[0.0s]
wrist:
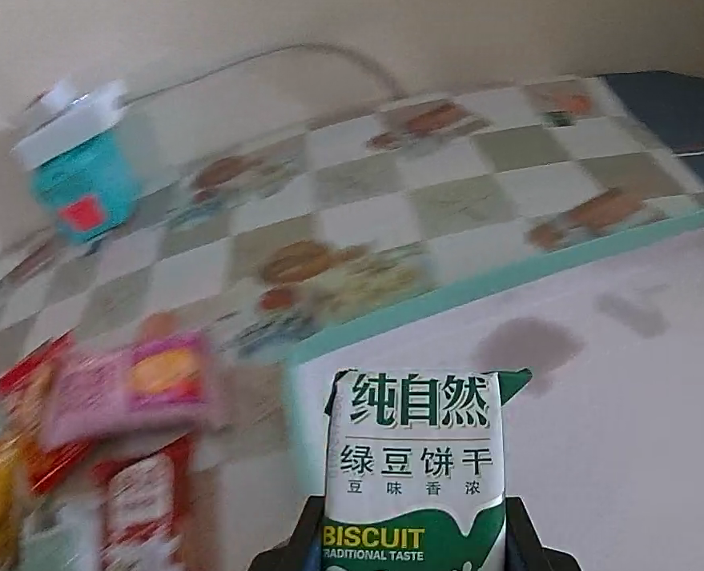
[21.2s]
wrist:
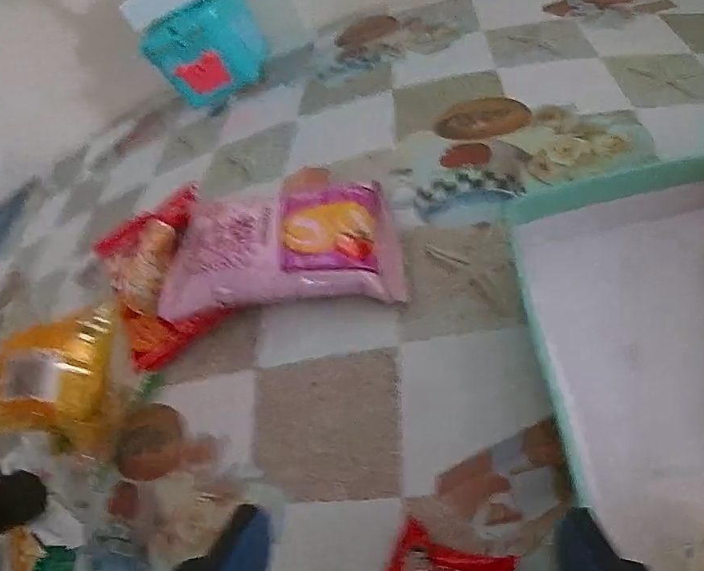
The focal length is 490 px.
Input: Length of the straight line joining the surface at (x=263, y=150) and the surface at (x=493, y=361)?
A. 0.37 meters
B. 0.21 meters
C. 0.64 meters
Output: B.
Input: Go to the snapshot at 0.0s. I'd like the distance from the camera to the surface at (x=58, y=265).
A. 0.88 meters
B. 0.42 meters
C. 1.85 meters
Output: B.
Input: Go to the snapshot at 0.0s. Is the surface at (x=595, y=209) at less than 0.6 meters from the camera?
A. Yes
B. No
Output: A.
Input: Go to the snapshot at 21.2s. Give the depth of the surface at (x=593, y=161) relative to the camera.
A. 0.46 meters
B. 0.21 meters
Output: B.
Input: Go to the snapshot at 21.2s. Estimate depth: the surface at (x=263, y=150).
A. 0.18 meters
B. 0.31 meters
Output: B.
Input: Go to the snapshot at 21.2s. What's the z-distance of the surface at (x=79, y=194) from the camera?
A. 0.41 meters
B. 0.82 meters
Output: A.
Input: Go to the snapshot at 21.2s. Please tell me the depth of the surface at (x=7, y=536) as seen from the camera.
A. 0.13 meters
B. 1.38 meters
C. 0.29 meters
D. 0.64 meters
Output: A.
